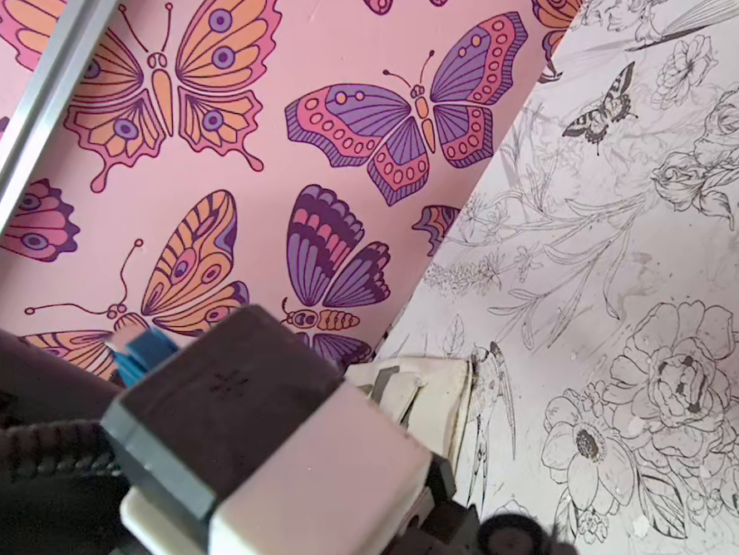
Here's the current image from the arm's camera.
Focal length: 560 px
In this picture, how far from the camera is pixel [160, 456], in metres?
~0.10 metres
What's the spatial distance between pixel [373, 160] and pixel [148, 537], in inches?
~23 inches
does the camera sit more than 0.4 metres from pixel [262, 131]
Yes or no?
yes
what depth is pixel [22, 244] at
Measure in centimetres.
~66 centimetres
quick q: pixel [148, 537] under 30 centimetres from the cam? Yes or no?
yes
